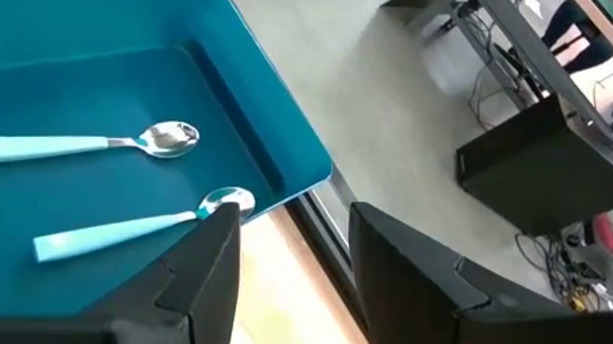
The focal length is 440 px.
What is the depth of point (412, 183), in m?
2.016
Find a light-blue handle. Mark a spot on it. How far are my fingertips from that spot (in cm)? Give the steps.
Where the fingertips would meet: pixel (306, 223), depth ≈ 10.9 cm
Light-blue handle: pixel (71, 243), depth ≈ 25.3 cm
Forward = object depth - fingertip depth = 25.3 - 10.9 = 14.4 cm
Right of the fingertips ≈ -12.1 cm
Down from the fingertips ≈ 3.6 cm
Straight-line distance = √(forward² + right² + down²) = √(14.4² + (-12.1)² + 3.6²) = 19.2 cm
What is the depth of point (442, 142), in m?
2.346
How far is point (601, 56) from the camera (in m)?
2.347
